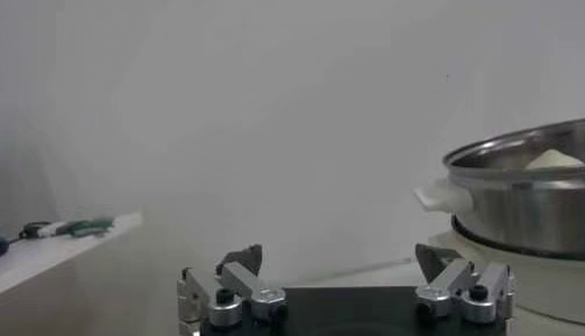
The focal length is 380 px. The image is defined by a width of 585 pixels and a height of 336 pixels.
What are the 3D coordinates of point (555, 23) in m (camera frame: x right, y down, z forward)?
(0.458, -0.251, 0.624)

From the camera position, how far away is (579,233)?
0.26 m

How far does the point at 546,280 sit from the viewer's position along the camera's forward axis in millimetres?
286

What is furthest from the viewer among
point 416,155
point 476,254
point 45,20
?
point 45,20

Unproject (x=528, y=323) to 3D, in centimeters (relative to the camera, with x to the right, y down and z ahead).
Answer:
(19.9, 13.1, 30.8)

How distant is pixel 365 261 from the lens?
733mm

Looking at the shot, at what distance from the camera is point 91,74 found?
2.526ft

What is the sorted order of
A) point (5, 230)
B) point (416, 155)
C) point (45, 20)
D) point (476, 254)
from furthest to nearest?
point (5, 230) → point (45, 20) → point (416, 155) → point (476, 254)

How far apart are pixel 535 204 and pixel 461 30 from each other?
474 mm

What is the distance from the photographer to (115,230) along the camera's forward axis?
0.57 meters

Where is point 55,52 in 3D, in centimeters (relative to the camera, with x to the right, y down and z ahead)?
(-46.5, -22.6, 77.6)

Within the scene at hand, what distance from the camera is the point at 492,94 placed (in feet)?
2.15

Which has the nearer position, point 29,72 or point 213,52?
point 213,52

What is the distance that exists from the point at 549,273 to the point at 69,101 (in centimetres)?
84.2

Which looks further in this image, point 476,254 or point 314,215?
point 314,215

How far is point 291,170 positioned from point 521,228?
1.571ft

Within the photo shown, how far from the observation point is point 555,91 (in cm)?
63.8

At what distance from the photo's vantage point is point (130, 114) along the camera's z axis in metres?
0.77

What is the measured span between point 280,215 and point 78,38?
1.714 ft

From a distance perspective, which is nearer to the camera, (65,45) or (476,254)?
(476,254)

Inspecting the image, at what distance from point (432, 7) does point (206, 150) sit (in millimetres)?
492

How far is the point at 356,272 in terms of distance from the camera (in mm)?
729

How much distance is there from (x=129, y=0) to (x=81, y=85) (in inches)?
7.51
